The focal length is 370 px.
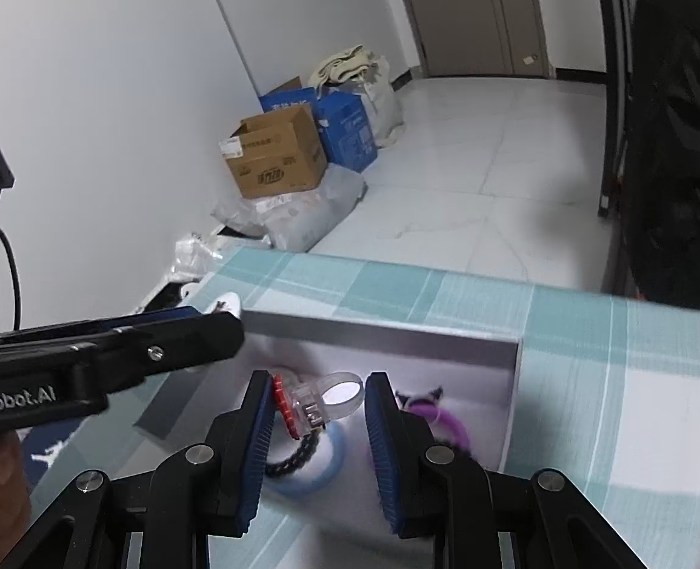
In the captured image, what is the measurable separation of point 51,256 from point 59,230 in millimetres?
68

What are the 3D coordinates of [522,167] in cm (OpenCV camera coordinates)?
(59.1, -39.1, 113.0)

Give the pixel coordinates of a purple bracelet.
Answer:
(448, 422)

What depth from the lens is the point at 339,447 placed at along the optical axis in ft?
0.637

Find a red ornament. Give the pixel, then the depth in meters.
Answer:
(330,398), 0.128 meters

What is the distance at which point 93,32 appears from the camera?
2.115 feet

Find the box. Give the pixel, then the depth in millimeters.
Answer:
(391,344), 190 millimeters

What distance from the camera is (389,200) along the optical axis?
3.852 feet

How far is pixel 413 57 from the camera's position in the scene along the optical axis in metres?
2.091

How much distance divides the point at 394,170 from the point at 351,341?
1209 millimetres

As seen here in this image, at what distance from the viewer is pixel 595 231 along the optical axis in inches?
32.75

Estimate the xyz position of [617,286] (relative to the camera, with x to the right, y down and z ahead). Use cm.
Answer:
(61.0, 0.3, 69.3)

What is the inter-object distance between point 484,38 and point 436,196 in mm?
1485

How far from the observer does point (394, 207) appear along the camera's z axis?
114.3 centimetres

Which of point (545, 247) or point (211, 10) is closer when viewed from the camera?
point (545, 247)

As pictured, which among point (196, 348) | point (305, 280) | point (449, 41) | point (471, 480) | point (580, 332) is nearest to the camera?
point (471, 480)

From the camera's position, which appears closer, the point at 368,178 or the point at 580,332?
the point at 580,332

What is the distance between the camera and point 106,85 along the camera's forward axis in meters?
0.736

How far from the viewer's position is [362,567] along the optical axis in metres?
0.146

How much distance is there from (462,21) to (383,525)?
2.445 m
